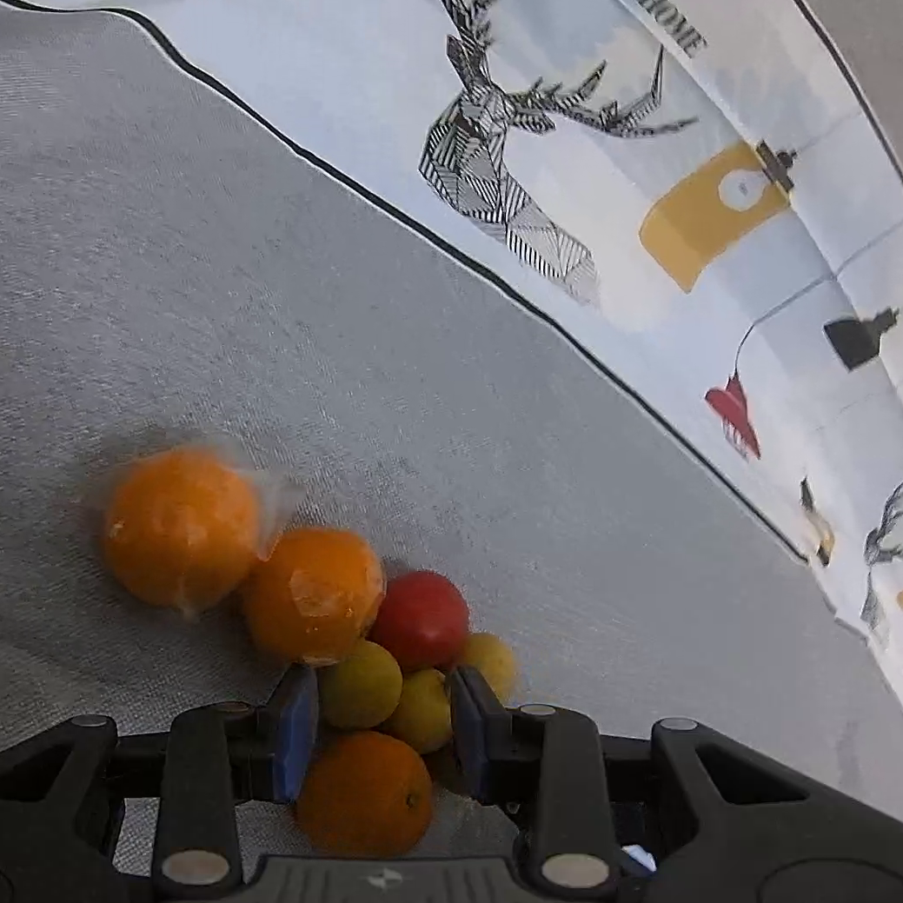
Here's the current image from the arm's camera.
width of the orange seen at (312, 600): 1.2 in
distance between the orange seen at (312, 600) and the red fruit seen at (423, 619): 1.8 in
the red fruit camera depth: 7.6 in
